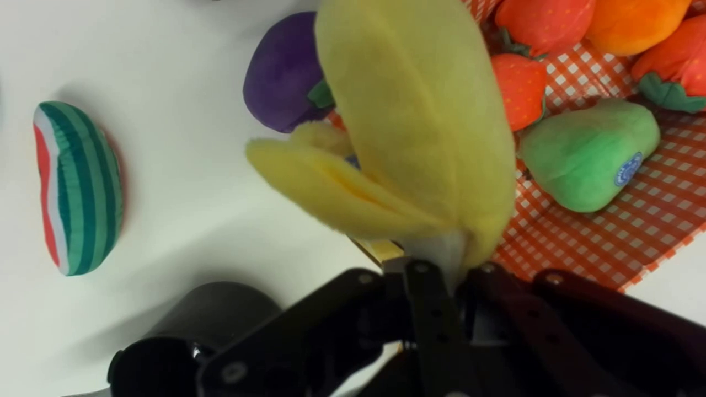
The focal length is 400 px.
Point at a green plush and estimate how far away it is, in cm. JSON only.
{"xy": [584, 148], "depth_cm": 23.7}
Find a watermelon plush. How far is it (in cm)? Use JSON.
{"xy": [79, 170], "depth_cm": 28.4}
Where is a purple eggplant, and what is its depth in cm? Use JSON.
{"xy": [285, 89], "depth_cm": 24.5}
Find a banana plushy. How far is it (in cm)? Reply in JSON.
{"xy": [425, 197], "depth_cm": 12.5}
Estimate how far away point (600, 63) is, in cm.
27.9
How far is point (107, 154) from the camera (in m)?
0.306
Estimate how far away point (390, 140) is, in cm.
12.4
